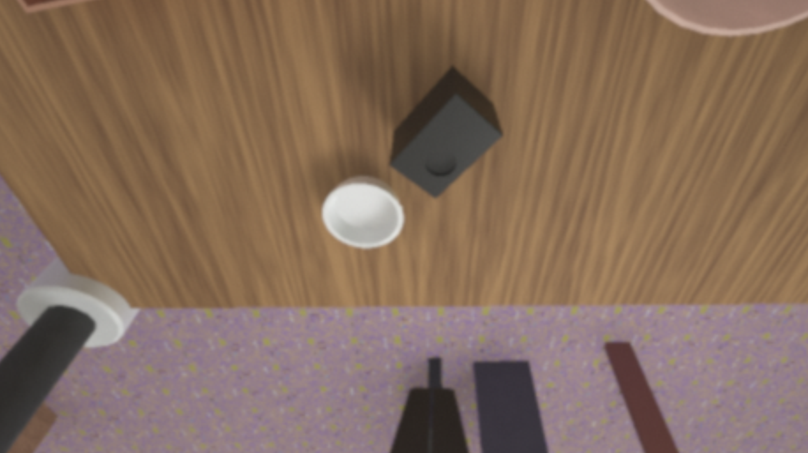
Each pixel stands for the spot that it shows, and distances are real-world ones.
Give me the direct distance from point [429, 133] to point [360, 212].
12.3 centimetres.
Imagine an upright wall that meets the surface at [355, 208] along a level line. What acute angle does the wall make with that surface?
90°.
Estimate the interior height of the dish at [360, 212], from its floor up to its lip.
1.6 centimetres.
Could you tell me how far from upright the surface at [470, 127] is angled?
90°.
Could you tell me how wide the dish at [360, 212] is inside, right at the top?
5.8 centimetres.
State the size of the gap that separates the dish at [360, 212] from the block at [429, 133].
3.5 centimetres.
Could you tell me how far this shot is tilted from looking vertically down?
38°.
